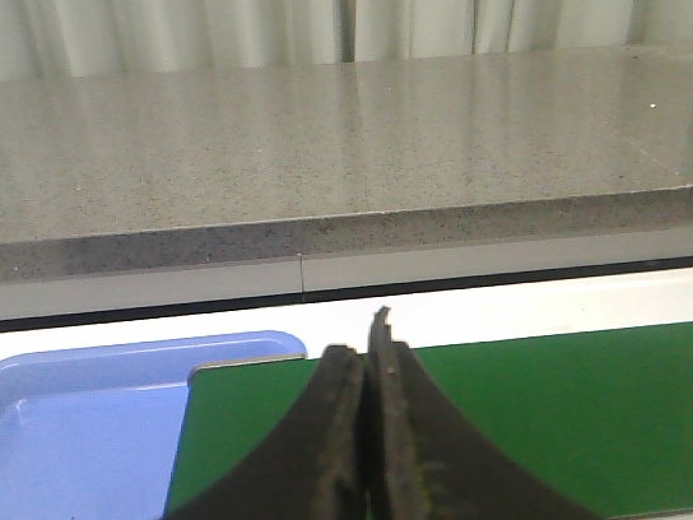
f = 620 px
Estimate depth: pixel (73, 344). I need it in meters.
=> 0.585 m.
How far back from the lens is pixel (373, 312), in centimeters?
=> 60.3 cm.
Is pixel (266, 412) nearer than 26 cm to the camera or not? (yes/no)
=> No.
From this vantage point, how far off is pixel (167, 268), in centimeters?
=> 59.8 cm.
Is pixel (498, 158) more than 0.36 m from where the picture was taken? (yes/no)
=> Yes.
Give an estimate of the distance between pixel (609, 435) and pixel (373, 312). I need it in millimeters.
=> 275 mm.
